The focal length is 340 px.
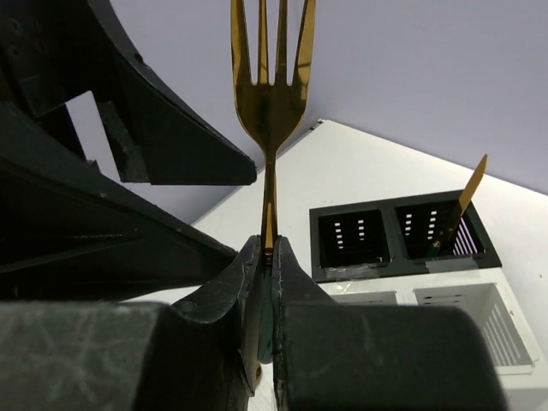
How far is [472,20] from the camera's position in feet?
1.453

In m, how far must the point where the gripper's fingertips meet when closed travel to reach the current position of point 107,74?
0.108

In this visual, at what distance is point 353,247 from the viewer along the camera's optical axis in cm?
46.0

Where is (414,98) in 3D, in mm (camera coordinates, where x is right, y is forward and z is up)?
(234, 584, 185)

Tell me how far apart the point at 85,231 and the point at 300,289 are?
2.73 inches

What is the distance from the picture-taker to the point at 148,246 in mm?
109

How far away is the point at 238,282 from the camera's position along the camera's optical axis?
0.305 feet

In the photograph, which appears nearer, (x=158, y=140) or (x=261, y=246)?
(x=261, y=246)

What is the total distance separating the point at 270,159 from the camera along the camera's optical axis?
4.72 inches

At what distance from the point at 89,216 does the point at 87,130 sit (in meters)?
0.466

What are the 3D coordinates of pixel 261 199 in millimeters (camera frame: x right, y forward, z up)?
(-38, 654, 9)

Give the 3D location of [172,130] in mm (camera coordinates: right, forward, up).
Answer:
(-54, 167, 36)

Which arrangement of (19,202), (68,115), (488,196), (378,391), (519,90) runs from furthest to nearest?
(488,196), (519,90), (68,115), (19,202), (378,391)

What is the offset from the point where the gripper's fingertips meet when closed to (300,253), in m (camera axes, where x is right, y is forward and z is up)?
(0.036, 0.397, -0.063)

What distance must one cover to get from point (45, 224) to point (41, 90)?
0.064 meters

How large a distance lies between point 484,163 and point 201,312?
15.17 inches

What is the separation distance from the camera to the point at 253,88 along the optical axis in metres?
0.108

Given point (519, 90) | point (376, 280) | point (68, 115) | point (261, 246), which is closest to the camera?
point (261, 246)

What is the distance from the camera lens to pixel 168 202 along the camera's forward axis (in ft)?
2.094

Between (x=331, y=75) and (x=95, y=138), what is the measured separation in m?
0.462

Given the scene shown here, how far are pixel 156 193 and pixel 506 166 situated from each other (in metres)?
0.597

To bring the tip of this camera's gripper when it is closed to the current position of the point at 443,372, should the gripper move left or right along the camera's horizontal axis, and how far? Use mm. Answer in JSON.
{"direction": "right", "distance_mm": 20}

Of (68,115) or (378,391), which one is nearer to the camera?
(378,391)

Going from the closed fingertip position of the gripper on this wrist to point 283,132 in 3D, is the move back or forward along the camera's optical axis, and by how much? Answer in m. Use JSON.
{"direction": "back", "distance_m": 0.034}

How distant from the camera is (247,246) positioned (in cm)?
13.0

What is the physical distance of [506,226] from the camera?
19.44 inches

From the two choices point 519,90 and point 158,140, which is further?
point 519,90
